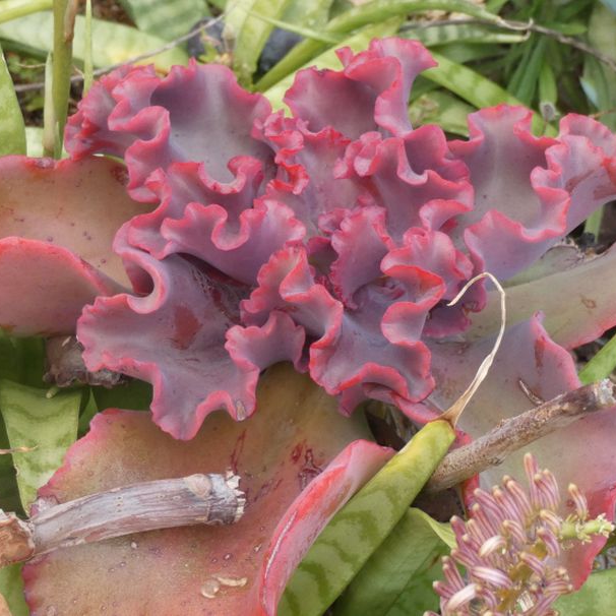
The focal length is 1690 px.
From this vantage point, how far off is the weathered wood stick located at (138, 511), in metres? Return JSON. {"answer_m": 0.603}
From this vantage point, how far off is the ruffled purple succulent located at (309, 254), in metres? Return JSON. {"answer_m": 0.650}
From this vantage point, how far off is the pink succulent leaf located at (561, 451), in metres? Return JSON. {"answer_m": 0.636}
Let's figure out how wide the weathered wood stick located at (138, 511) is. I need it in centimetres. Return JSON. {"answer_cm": 1.7}
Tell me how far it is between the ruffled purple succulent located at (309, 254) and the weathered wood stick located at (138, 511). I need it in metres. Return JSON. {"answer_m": 0.120}
